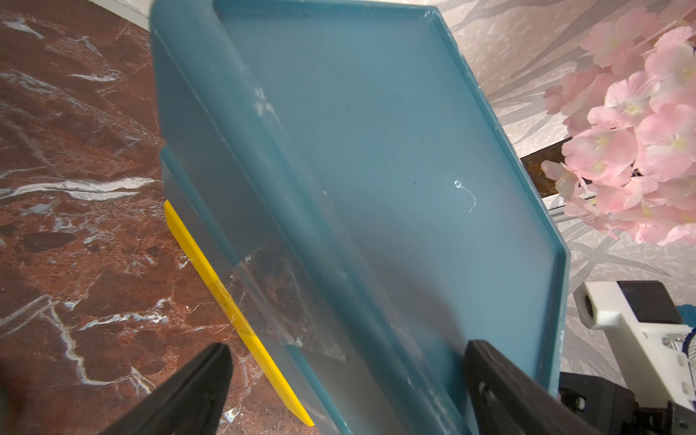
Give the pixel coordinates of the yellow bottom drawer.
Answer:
(229,304)

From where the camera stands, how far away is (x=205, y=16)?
69 millimetres

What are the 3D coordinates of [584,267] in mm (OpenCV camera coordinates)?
(633, 128, 645)

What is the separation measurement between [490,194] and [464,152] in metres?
0.030

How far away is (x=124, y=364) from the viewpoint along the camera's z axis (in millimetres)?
199

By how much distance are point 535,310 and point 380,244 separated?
122 millimetres

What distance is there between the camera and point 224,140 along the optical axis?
2.72 inches

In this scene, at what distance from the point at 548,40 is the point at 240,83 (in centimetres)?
42.5

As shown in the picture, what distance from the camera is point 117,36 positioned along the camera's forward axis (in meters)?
0.266

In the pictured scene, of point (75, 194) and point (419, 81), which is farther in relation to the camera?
point (75, 194)

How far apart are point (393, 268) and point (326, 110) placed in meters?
0.060

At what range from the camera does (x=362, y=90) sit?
0.107 meters

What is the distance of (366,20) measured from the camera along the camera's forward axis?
124 millimetres

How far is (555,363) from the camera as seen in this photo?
0.127 meters

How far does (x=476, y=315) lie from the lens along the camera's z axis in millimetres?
110

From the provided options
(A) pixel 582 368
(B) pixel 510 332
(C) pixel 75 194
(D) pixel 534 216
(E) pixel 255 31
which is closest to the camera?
(E) pixel 255 31

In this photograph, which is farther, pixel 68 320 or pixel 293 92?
pixel 68 320

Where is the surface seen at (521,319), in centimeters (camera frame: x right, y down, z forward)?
(9.5, 5.3, 13.2)
